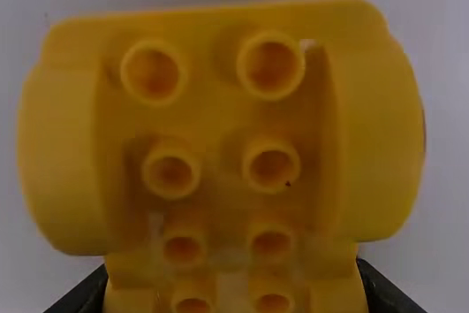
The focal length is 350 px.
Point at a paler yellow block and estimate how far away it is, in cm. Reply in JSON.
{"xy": [221, 149], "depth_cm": 6.0}
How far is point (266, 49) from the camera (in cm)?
5.2
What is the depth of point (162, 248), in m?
0.065
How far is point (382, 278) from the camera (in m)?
0.074
